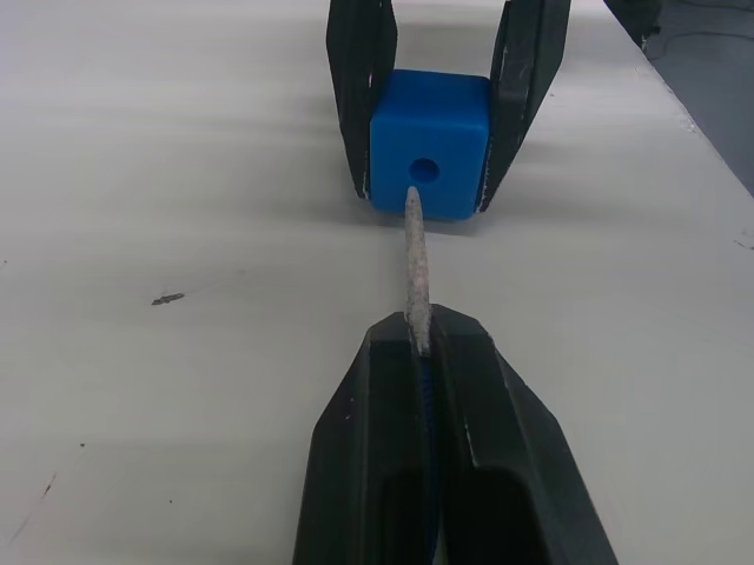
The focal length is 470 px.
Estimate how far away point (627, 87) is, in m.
0.194
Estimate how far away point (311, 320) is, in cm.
10.8
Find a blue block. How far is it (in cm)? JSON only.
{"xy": [430, 118], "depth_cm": 11.3}
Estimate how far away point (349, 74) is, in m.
0.118
